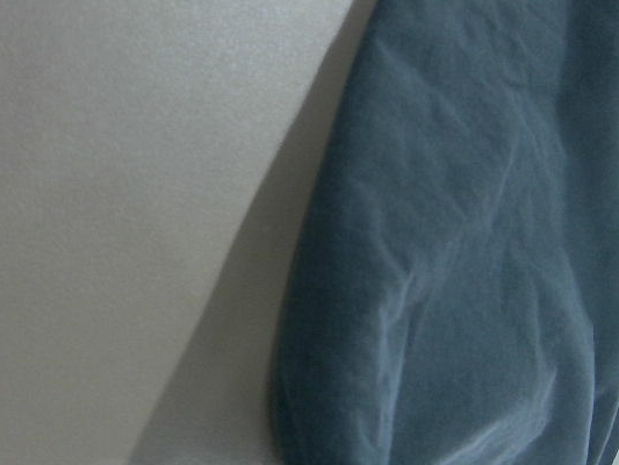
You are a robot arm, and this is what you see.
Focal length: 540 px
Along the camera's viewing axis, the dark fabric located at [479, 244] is 202 mm out.
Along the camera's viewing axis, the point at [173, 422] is 140 mm out.
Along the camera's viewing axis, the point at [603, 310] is 264 mm out.
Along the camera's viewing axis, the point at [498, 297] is 216 mm out.
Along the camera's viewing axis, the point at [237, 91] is 136 mm out.
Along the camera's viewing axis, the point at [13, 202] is 106 mm out.
